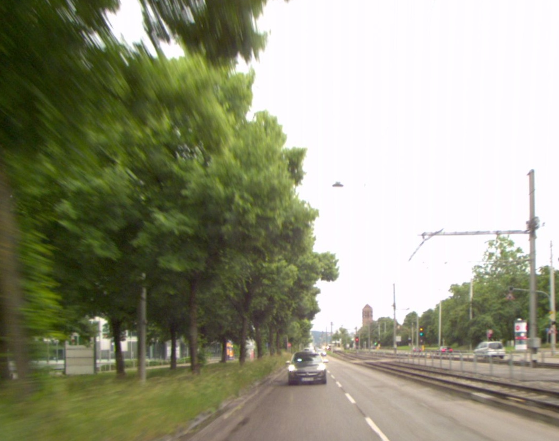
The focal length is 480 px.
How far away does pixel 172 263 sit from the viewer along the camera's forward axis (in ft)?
44.7

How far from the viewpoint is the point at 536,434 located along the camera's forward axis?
7.57 metres

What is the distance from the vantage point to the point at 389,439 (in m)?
7.67

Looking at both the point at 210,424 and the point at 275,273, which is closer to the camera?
the point at 210,424

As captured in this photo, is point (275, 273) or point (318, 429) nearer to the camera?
point (318, 429)

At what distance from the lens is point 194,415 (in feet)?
30.0

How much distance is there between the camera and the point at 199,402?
9.87 metres

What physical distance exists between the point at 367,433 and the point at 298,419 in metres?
2.48

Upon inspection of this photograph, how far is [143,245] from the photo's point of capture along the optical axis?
1397 centimetres

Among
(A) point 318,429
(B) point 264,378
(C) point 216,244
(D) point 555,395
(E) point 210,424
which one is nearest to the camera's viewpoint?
(A) point 318,429

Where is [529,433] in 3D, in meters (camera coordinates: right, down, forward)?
(4.43, 3.66, 7.61)

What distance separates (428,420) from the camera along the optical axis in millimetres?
9398

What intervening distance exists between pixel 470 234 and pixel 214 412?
760 inches

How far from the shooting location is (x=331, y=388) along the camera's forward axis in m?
17.9

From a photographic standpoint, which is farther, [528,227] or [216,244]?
[528,227]

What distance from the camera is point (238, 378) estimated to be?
1552cm

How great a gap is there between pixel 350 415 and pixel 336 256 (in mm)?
15939

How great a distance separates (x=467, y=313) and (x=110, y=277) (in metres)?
66.1

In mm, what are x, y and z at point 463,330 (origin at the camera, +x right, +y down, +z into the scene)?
(29310, 16852, 73154)

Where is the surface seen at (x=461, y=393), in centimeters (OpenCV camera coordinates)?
(527, 484, 1280)

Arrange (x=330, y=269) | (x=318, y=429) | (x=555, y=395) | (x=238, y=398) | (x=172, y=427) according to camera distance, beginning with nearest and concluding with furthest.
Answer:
(x=172, y=427)
(x=318, y=429)
(x=555, y=395)
(x=238, y=398)
(x=330, y=269)

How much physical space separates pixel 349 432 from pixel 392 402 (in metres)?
4.66

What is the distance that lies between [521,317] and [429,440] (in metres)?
66.1
